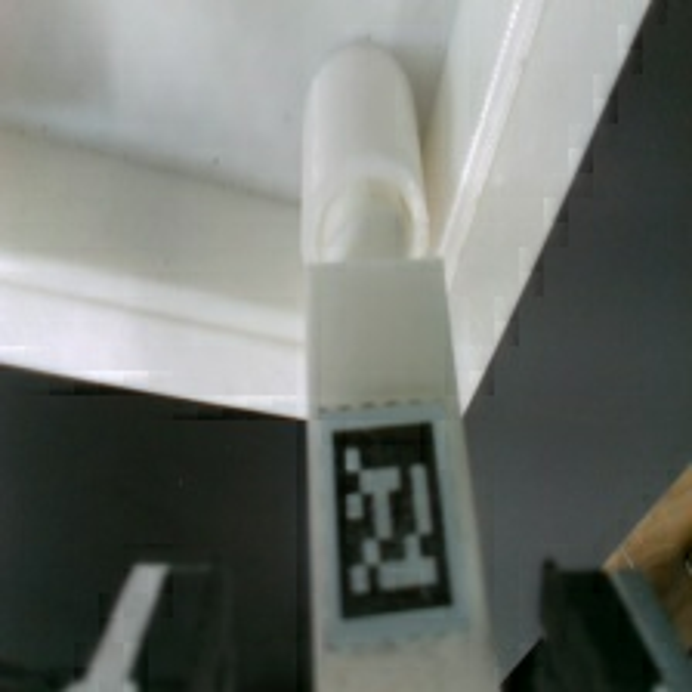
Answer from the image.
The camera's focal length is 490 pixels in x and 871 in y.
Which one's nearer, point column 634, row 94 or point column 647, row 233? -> point column 634, row 94
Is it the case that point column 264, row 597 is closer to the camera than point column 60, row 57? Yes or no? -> no
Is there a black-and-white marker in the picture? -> Yes, a black-and-white patterned marker is stuck on the white piece.
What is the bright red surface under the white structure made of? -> The surface is dark grey, not red.
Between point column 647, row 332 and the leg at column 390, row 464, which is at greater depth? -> point column 647, row 332
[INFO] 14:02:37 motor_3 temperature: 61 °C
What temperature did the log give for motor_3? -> The log gave 61 °C for motor_3.
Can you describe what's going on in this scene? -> A close-up view shows a white post-like piece with a patterned marker on it, meeting the corner of a larger white structure. The surface beneath is dark grey, and a bit of wood shows at the right edge. Blurry gripper fingers appear near the bottom on both sides.
